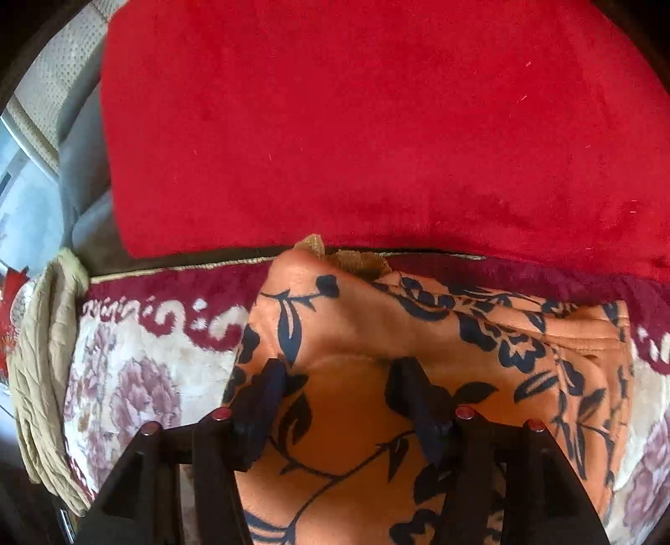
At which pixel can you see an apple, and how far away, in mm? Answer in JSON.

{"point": null, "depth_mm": null}

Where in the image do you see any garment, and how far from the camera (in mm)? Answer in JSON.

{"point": [356, 419], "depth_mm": 102}

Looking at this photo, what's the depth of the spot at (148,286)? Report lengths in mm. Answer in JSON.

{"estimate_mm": 262}

